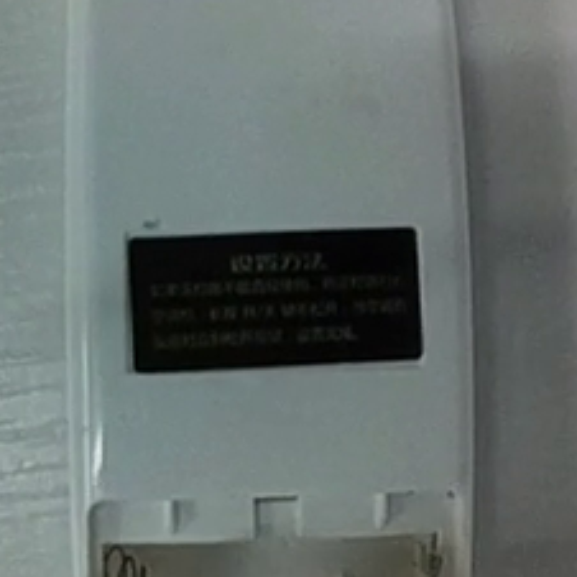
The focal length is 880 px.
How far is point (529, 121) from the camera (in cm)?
13.0
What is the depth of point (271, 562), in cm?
11.0
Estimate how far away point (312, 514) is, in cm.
11.0
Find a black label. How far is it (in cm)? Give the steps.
Location: (256, 297)
Edges: (130, 306), (419, 294)
Size in pixels = sqrt((419 - 130)^2 + (306 - 294)^2) = 289 px
Actual size: about 3.7 cm
Distance = focal length * actual size / size in pixels = 880 * 3.7 / 289 = 11.3 cm
